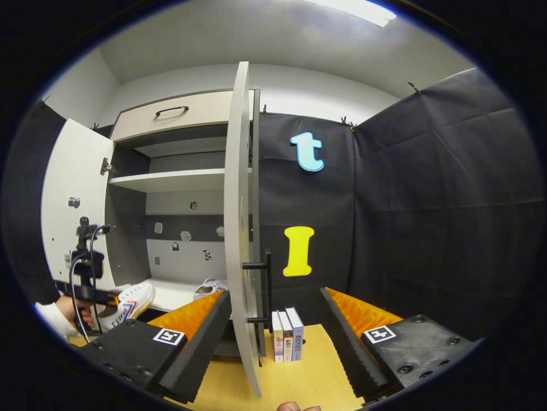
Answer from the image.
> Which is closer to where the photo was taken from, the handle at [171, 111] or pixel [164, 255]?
handle at [171, 111]
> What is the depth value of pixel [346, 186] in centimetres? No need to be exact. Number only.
108
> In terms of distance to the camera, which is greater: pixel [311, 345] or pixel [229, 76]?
pixel [229, 76]
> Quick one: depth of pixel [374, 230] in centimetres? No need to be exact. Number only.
90
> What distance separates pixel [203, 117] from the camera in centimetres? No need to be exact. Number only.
45
